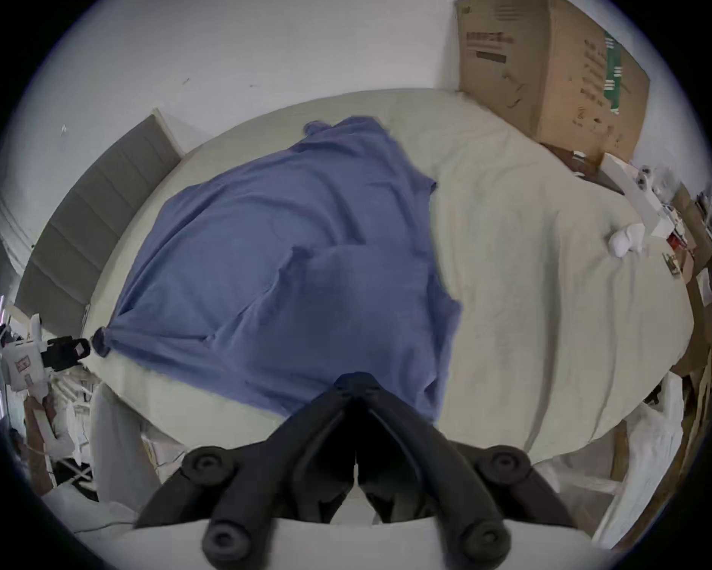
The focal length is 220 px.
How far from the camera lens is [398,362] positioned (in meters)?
0.160

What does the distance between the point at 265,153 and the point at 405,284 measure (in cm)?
47.8

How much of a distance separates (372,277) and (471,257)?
107mm

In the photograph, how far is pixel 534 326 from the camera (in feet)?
0.513

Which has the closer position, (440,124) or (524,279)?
(524,279)

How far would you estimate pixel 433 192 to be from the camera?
0.257 meters

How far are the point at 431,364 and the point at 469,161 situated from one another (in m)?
0.328

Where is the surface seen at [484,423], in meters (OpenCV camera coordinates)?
(0.103, 0.111, 0.129)

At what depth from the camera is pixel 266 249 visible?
25.5 cm

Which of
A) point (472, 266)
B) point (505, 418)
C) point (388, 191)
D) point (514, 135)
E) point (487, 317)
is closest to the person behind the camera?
point (505, 418)

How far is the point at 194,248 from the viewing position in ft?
0.967

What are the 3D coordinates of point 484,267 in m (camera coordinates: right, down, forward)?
(0.132, -0.019, 0.196)

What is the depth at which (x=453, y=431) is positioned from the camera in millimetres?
132

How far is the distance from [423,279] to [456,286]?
0.034m

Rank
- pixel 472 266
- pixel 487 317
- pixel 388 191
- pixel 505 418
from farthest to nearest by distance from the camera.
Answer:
pixel 388 191
pixel 472 266
pixel 487 317
pixel 505 418

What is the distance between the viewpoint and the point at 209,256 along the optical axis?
0.274m

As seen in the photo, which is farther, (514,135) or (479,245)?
(514,135)

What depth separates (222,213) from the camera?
12.84 inches

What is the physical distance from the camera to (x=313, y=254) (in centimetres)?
22.6

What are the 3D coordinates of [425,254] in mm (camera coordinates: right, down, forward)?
(70, -31, 209)

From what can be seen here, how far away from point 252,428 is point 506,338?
249mm

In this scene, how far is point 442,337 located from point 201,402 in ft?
0.845

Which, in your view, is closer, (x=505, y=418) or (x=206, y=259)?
(x=505, y=418)
